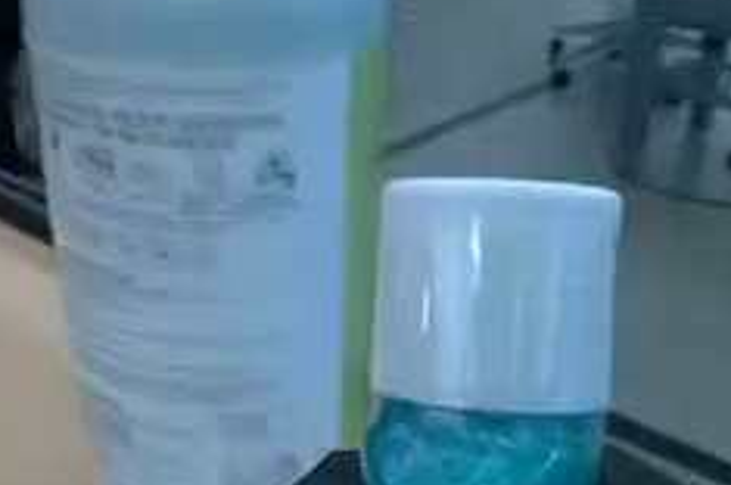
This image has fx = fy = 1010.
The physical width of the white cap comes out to 2.2 cm.
